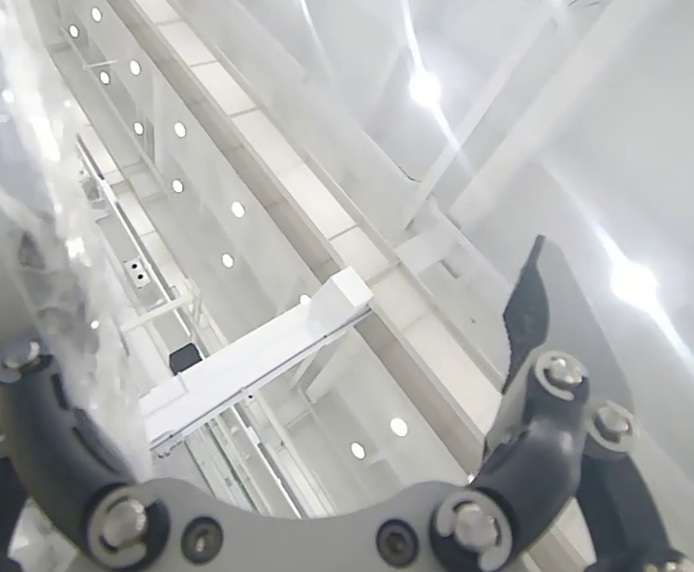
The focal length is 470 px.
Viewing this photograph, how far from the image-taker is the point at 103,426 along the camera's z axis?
0.269 feet

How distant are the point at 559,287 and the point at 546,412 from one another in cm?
3.2

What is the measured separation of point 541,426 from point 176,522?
0.06m

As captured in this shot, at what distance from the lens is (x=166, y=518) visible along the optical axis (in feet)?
0.21

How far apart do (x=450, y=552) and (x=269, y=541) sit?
2.3 centimetres

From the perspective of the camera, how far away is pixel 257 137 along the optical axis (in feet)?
17.76

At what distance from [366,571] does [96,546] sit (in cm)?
3.4

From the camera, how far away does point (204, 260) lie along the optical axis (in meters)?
7.22

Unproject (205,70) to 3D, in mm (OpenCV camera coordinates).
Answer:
(-1846, -2818, 5615)

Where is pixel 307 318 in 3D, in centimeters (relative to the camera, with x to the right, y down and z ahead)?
(-43.9, 36.6, 537.1)

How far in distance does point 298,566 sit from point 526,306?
72 mm

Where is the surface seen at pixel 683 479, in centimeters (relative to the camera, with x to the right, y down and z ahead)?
(277.1, 159.8, 420.0)

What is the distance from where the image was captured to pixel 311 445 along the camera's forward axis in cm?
700.7

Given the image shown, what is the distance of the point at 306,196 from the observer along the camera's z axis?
529.1 cm

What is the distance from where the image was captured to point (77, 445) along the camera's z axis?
0.07 meters

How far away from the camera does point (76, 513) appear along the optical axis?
2.62 inches

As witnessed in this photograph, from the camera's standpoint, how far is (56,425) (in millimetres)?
73
